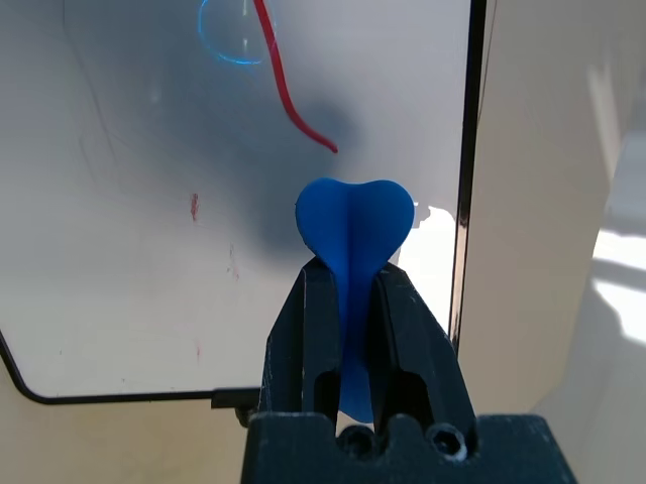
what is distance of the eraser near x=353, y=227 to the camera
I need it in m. 0.108 meters.
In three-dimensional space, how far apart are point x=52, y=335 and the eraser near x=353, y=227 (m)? 0.135 meters.
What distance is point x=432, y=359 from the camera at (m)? 0.079 meters.
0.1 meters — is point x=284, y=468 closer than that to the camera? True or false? True.
